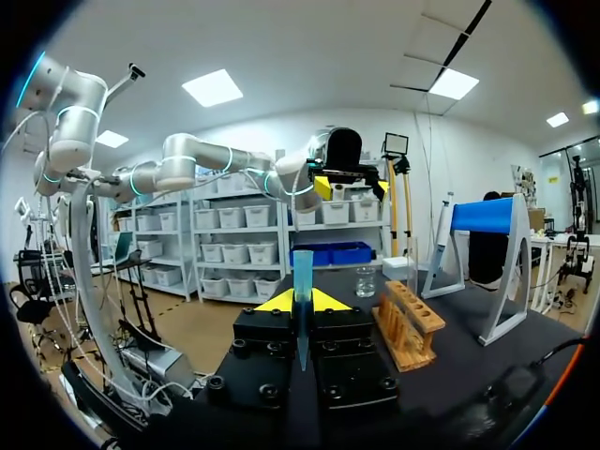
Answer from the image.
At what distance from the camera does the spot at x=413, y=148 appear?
244.4 cm
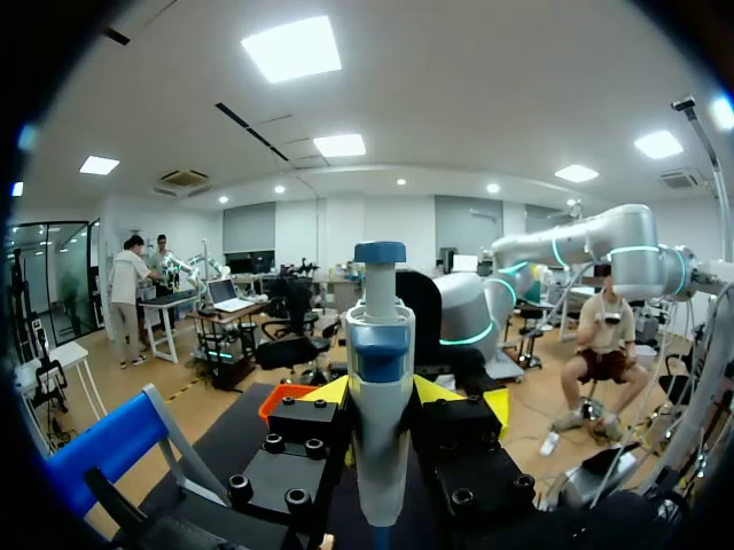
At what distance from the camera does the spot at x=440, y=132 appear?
239.5 cm
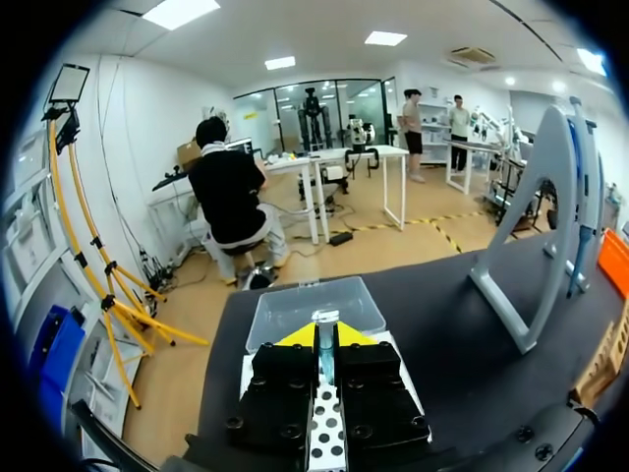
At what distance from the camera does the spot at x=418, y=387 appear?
16.2 cm
